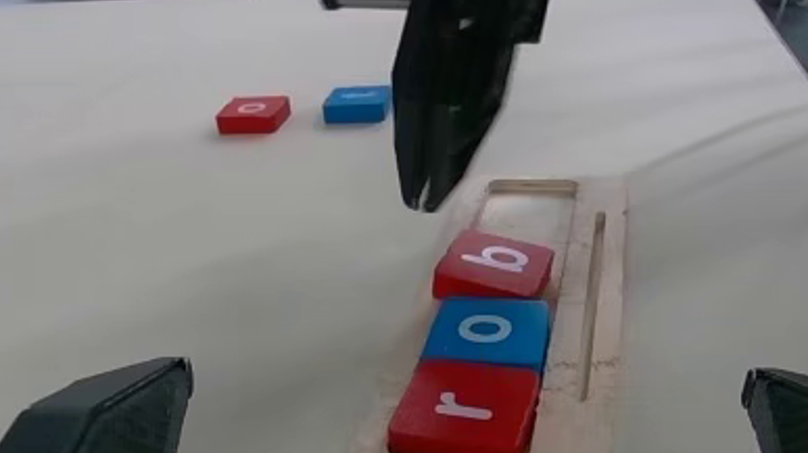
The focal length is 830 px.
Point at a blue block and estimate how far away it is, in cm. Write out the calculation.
Pixel: (504, 332)
Edges: (432, 324), (548, 337)
Apparent size = sqrt((548 - 432)^2 + (337 - 324)^2) = 117 px
True size ≈ 3.2 cm
Depth = focal length * true size / apparent size = 830 * 3.2 / 117 = 22.7 cm
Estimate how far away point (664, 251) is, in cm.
28.0
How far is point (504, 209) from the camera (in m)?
0.311
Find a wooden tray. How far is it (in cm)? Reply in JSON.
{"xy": [577, 218], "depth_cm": 29.5}
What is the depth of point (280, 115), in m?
0.417
